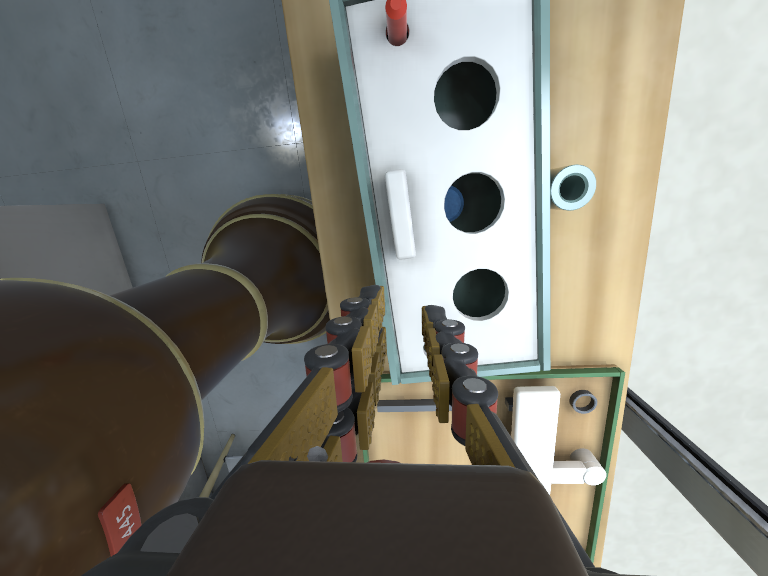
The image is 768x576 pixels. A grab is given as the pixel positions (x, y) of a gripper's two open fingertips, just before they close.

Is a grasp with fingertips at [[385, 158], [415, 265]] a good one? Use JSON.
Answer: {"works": true}

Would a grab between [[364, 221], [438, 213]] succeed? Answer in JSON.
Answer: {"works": true}

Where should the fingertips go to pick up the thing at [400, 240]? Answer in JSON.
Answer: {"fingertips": [[376, 218], [426, 210]]}

